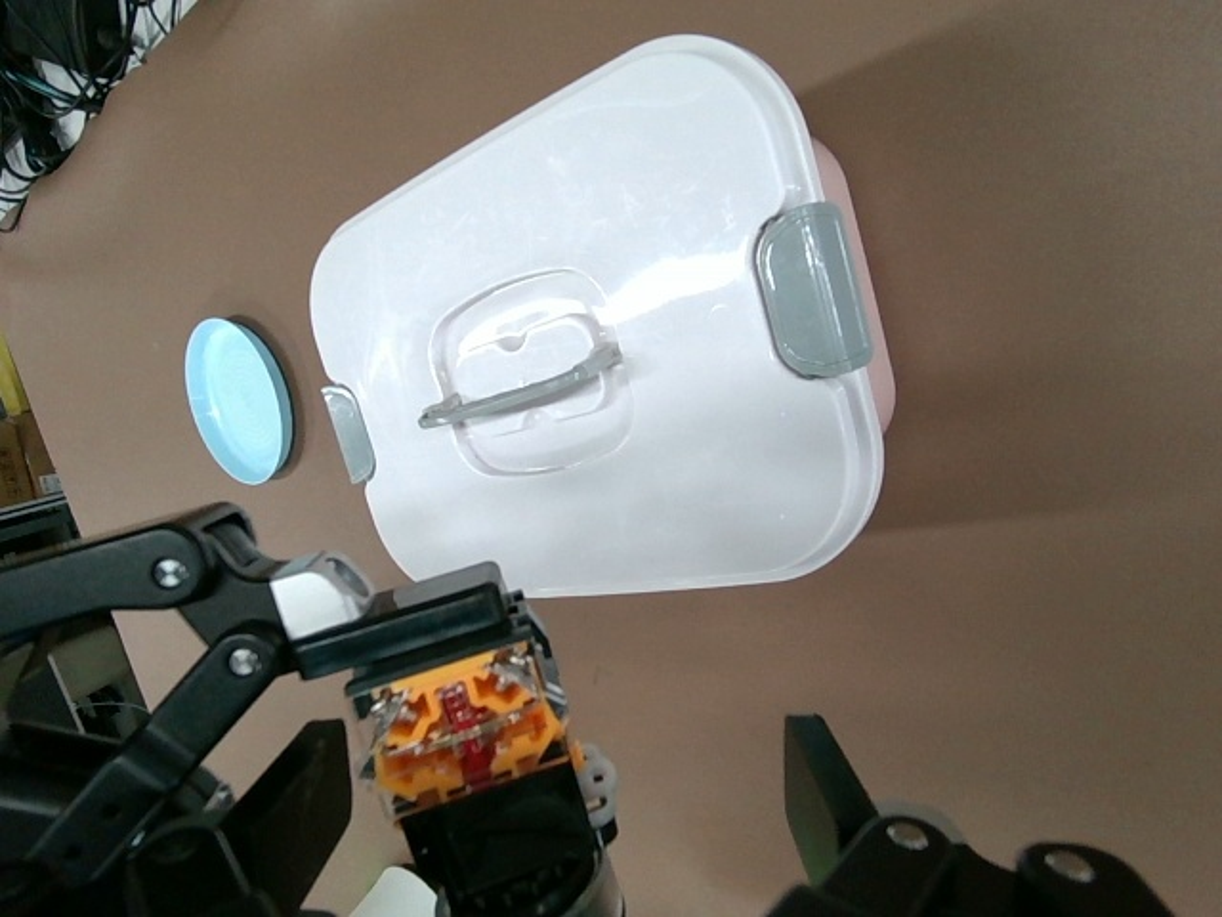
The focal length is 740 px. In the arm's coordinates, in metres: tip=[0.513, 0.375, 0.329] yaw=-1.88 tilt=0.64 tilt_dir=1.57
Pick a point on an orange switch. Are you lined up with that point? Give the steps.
Orange switch: pixel (463, 723)
Spot straight below the gripper: (567, 730)
Error right in the picture ≈ 0.000 m
Error up in the picture ≈ 0.020 m
Picture right, in the arm's axes = (cos(yaw), sin(yaw)) = (cos(-1.88), sin(-1.88)) = (-0.304, -0.953)
Picture up, in the arm's axes = (-sin(yaw), cos(yaw)) = (0.953, -0.304)
Move = error right × picture right + error up × picture up = 0.000 × (-0.304, -0.953) + 0.020 × (0.953, -0.304) = (0.019, -0.006) m
Goal = tip + move = (0.513, 0.375) + (0.019, -0.006) = (0.532, 0.369) m
Length of the move = √(0.019² + (-0.006)²) = 0.01992 m
Lined up (within 0.02 m)? 0.01992 < 0.02, so yes
